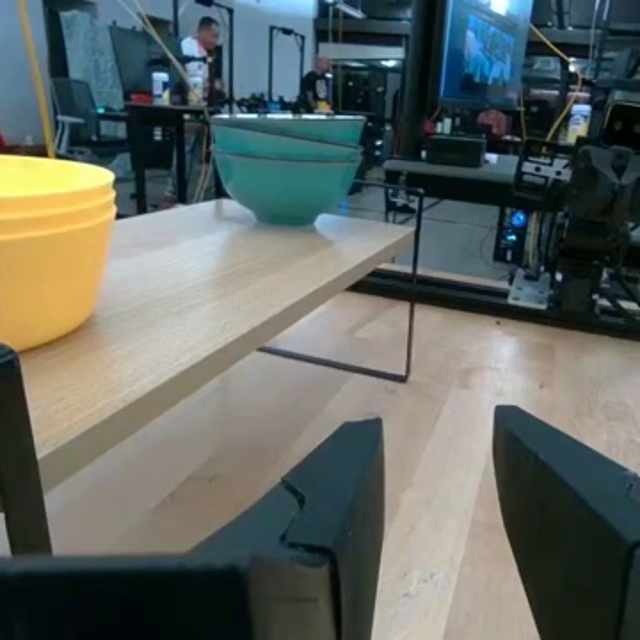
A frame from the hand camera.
the yellow bowl at [6, 287] left/right from fingers: 14.3 cm to the left
shift to point the gripper at the blue-green patterned mini bowl at [287, 189]: 8.2 cm to the left; 0.4 cm up
camera depth of the yellow bowl at [6, 287]: 20.2 cm
